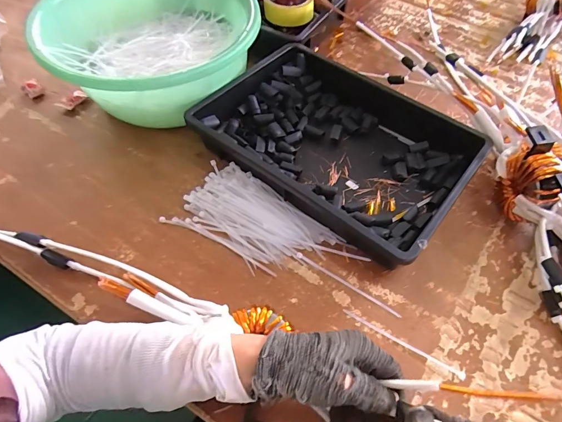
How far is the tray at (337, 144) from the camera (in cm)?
49.5
